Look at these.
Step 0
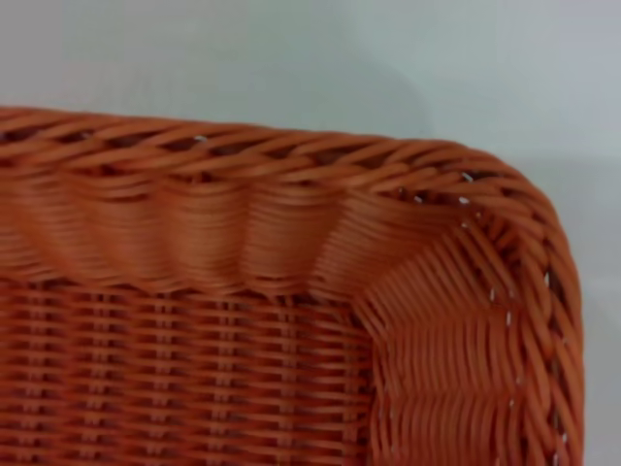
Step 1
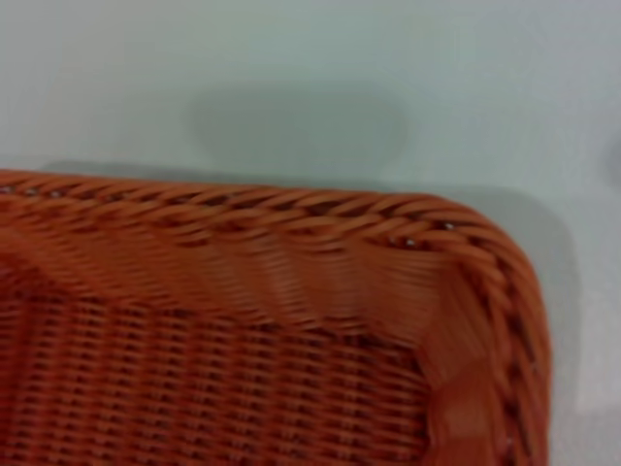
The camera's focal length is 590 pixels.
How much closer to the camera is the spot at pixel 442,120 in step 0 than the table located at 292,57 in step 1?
56mm
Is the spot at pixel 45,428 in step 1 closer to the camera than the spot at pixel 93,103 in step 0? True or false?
false
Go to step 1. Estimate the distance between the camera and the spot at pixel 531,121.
about 291mm
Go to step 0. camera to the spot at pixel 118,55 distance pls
about 246mm
